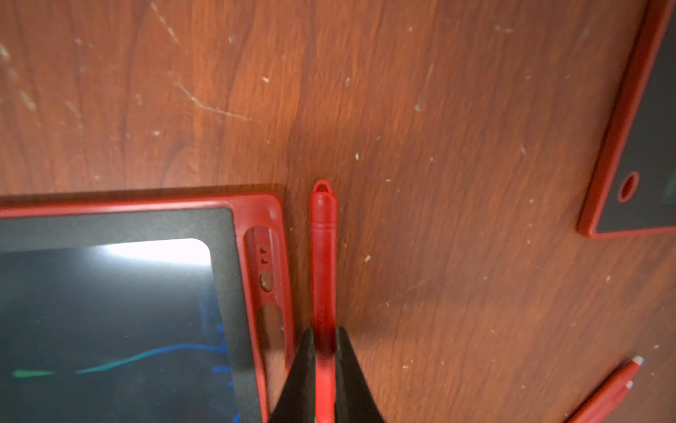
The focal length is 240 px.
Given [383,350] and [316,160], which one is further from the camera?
[383,350]

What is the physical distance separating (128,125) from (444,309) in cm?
12.9

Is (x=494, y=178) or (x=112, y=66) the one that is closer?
(x=112, y=66)

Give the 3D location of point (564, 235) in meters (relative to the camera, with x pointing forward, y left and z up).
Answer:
(0.101, -0.101, -0.010)

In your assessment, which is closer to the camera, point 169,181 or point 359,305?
point 169,181

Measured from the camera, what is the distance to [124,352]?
0.084 meters

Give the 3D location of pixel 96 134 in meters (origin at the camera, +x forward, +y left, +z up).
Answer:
(0.065, 0.064, 0.019)

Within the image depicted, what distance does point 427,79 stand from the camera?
0.074m

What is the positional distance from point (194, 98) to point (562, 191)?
135mm

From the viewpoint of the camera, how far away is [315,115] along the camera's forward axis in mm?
72

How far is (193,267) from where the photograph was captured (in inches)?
3.06

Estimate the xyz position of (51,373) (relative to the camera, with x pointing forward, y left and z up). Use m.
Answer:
(0.083, 0.097, -0.054)

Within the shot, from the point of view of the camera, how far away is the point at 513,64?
0.076 m

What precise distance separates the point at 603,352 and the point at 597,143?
0.391 feet

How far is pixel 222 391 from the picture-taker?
0.096 meters

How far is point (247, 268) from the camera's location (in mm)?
81

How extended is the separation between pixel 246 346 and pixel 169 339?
0.088 ft

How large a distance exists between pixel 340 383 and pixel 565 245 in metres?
0.110

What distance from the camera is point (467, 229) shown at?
0.093 m

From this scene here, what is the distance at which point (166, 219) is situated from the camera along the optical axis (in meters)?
0.072

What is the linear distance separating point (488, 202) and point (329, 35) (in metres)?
0.078

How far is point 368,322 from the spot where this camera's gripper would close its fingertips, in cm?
1.8

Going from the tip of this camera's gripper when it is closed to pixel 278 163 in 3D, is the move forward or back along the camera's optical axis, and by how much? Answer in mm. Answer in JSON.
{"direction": "back", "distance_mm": 21}

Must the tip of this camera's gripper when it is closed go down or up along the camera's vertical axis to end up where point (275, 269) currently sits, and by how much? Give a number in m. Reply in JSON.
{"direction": "up", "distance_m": 0.031}

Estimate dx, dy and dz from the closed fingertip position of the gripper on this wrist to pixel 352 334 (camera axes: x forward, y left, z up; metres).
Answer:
(0.005, -0.009, 0.001)
